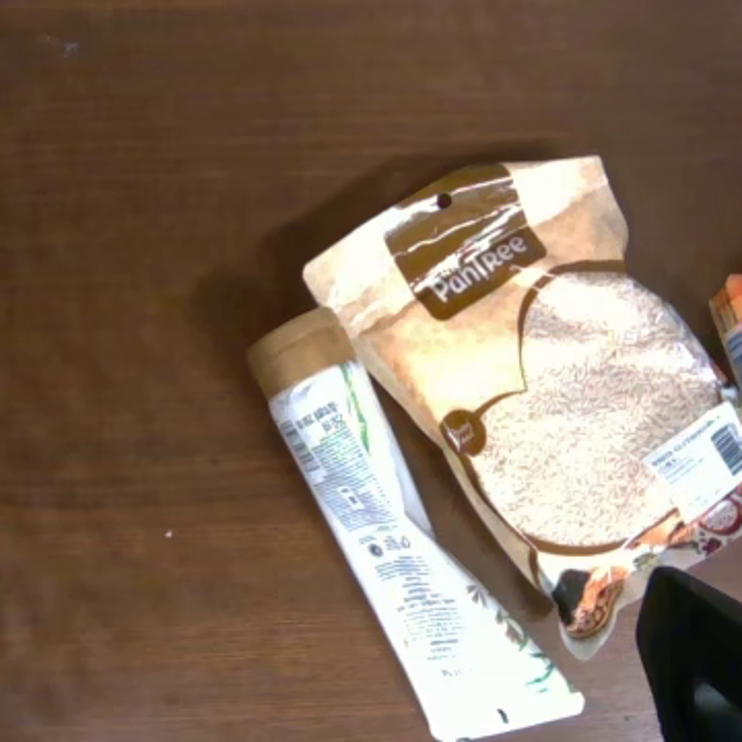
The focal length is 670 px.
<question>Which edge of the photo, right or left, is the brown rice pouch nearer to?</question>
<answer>Right.</answer>
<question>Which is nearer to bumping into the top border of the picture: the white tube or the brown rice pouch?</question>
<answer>The brown rice pouch.</answer>
